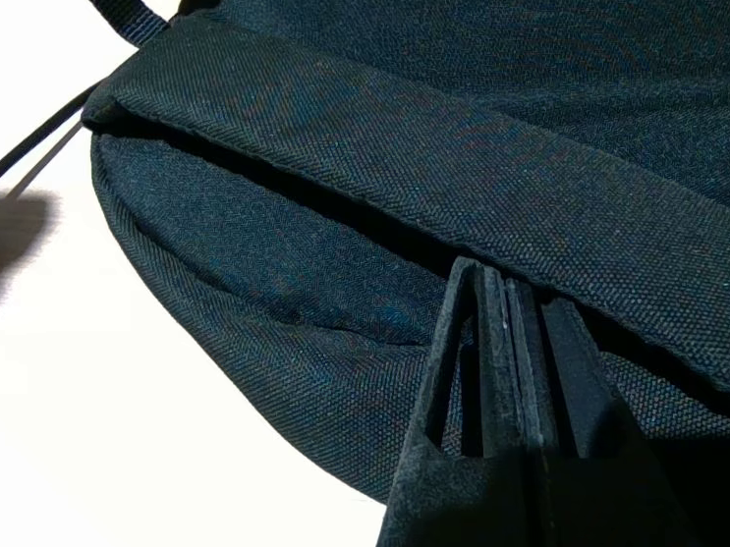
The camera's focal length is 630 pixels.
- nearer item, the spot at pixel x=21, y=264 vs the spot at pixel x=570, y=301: the spot at pixel x=570, y=301
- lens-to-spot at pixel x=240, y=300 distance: 14.4 centimeters
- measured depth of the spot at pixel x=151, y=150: 16.3 centimeters
